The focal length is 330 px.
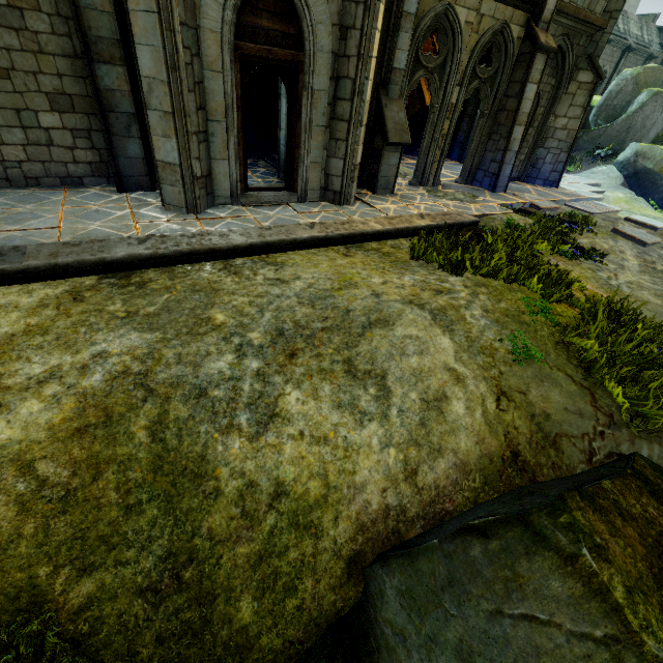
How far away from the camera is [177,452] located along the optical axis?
124 inches

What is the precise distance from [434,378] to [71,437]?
358 cm

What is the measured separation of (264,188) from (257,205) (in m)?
0.50

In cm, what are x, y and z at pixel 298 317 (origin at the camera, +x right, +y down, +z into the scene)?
(-42, -18, 431)

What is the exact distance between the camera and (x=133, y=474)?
2.99m

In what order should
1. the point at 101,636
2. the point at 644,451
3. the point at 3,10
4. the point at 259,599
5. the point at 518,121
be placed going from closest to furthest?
the point at 101,636, the point at 259,599, the point at 644,451, the point at 3,10, the point at 518,121

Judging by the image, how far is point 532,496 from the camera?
2.51 m

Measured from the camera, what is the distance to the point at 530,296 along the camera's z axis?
5.07m

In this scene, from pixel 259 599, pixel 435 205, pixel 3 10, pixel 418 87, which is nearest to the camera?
pixel 259 599

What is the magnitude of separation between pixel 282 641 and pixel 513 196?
13.0 meters

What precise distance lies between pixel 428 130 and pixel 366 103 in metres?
3.64

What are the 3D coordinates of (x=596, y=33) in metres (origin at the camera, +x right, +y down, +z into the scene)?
(8.66, -9.74, 10.84)

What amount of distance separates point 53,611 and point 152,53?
22.9 feet

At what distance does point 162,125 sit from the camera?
5.75 meters

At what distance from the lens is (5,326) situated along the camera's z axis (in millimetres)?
3795

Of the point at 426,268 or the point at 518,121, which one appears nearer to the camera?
the point at 426,268

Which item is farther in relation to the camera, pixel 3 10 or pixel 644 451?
pixel 3 10

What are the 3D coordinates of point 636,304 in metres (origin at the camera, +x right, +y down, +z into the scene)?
(6.19, -0.56, 6.72)

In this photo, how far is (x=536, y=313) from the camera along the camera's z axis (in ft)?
15.0

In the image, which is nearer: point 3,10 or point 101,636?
point 101,636

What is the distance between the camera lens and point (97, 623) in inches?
99.1

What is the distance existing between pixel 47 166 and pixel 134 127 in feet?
6.58

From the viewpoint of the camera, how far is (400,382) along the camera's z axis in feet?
12.1
